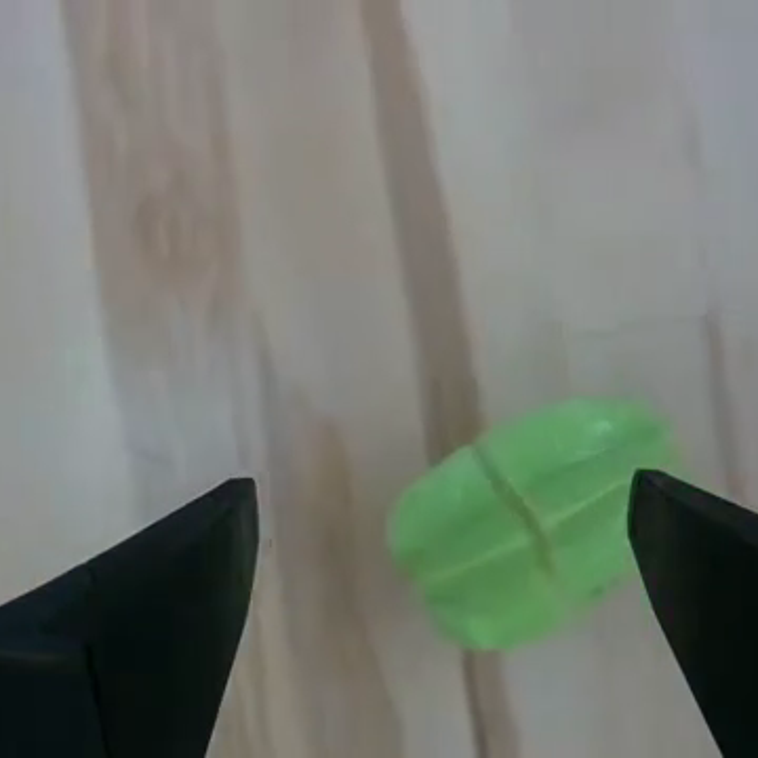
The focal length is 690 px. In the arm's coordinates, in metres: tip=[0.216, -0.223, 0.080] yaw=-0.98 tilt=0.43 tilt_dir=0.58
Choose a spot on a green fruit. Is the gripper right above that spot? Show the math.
Green fruit: pixel (508, 525)
Going straight down, the gripper lands at: (416, 479)
Gap right in the picture ≈ 0.021 m
Gap up in the picture ≈ -0.009 m
Picture right, in the arm's axes = (cos(yaw), sin(yaw)) = (cos(-0.98), sin(-0.98)) = (0.557, -0.830)
Picture up, in the arm's axes = (-sin(yaw), cos(yaw)) = (0.830, 0.557)
Move = gap right × picture right + gap up × picture up = 0.021 × (0.557, -0.830) + (-0.009) × (0.830, 0.557) = (0.004, -0.022) m
Goal = tip + move = (0.216, -0.223) + (0.004, -0.022) = (0.220, -0.245) m
Length of the move = √(0.004² + (-0.022)²) = 0.022 m
Lined up (within 0.02 m)? 0.022 ≥ 0.02, so no
